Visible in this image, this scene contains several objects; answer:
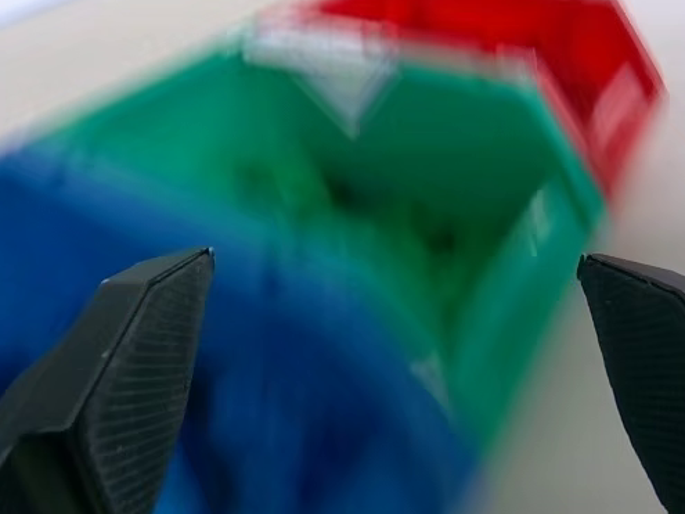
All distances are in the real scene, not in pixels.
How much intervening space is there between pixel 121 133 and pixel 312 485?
13.9 cm

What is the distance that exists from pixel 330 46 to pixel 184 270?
0.594 feet

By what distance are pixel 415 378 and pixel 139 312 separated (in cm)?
7.2

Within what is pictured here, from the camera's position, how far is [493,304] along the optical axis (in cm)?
16.3

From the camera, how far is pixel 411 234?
238mm

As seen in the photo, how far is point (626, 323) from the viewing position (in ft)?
0.280

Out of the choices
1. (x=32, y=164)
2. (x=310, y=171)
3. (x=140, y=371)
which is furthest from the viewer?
(x=310, y=171)

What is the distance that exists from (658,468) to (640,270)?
3.0 cm

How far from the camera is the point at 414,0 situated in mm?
333

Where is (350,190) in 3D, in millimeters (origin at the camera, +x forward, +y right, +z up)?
(271, 4, 33)

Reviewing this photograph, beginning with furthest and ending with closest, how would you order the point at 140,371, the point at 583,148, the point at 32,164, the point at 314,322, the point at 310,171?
the point at 310,171, the point at 583,148, the point at 32,164, the point at 314,322, the point at 140,371

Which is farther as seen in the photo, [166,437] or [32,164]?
[32,164]

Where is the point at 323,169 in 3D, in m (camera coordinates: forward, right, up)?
(0.273, -0.009, 0.044)

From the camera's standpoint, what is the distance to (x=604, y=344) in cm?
9.3

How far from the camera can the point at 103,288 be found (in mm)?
77

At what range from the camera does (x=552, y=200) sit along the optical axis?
0.205 metres

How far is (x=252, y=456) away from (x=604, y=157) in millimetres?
184

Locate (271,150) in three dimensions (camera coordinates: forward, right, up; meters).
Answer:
(0.253, -0.033, 0.050)

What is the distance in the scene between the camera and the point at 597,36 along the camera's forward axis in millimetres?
291

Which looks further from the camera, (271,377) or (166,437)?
(271,377)

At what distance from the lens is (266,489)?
0.162 m

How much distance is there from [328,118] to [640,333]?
0.199 metres

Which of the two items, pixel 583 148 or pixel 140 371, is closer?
pixel 140 371
